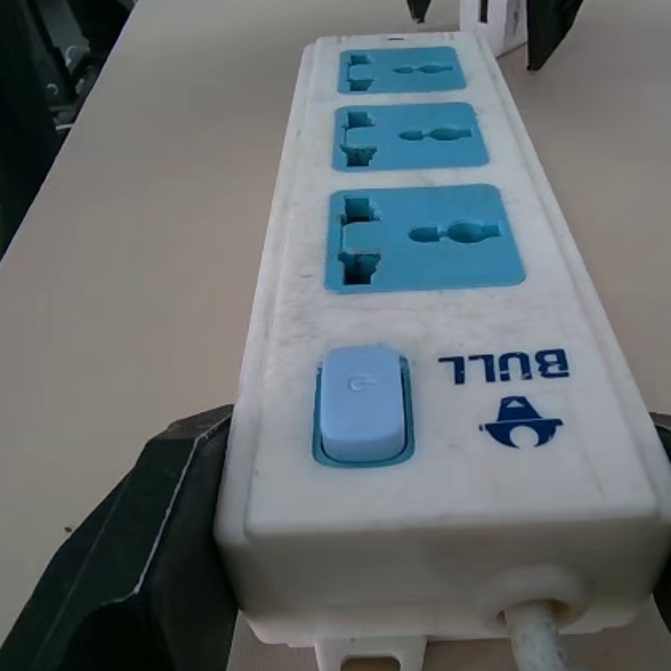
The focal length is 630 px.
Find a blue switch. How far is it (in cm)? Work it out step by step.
Position in the image: (361, 403)
Edge pixels: (317, 405), (409, 405)
Span in the image = 409 - 317 = 92 px
Actual span: about 1.1 cm
Distance from the camera = focal length * actual span / span in the image = 630 * 1.1 / 92 = 7.5 cm
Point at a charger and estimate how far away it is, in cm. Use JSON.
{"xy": [491, 8], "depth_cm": 25.6}
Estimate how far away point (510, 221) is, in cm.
11.4
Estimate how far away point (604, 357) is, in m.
0.09
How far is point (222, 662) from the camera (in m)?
0.07
